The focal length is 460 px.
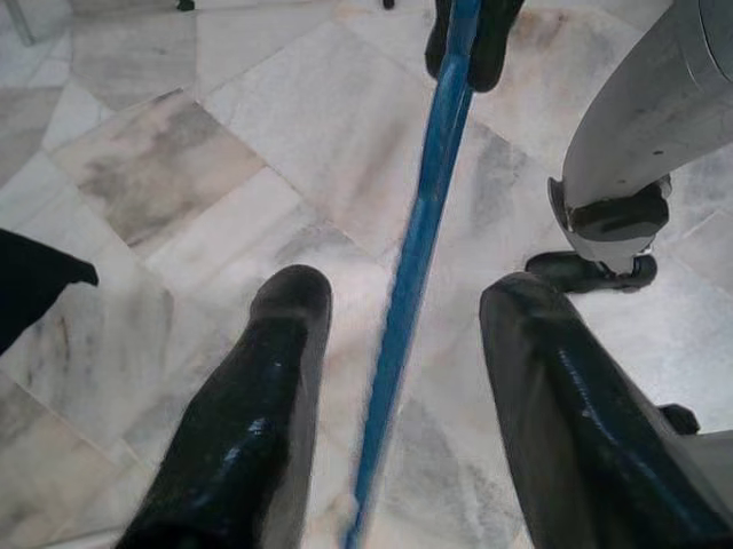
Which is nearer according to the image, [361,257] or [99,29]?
[361,257]

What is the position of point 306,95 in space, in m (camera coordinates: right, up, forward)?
(-0.123, 0.363, 0.907)

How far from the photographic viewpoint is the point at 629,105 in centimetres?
28.0

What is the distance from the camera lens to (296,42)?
3.087ft

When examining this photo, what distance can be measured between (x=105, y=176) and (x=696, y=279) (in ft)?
3.544

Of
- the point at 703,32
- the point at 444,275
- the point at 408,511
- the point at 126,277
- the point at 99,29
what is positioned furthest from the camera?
the point at 99,29

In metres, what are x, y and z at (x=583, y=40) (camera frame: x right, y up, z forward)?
(0.401, 0.448, 0.859)

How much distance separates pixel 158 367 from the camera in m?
0.815

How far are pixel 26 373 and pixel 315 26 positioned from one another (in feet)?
2.890

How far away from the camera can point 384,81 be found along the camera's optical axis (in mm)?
895

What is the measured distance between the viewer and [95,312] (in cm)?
86.3

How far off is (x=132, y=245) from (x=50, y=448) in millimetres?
389

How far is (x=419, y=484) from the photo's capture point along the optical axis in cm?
68.8

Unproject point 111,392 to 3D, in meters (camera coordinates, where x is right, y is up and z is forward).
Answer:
(-0.459, -0.203, 0.819)

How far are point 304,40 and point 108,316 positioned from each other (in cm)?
66.6

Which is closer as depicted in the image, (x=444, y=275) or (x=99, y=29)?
(x=444, y=275)

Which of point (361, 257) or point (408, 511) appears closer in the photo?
point (408, 511)

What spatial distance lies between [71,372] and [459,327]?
0.706 meters

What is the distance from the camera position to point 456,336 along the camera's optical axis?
0.736 meters

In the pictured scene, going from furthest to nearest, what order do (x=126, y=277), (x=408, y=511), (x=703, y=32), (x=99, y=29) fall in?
(x=99, y=29), (x=126, y=277), (x=408, y=511), (x=703, y=32)

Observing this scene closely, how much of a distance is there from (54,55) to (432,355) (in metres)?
1.071

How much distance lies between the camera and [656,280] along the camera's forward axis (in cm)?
70.4

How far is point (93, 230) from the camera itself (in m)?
0.910
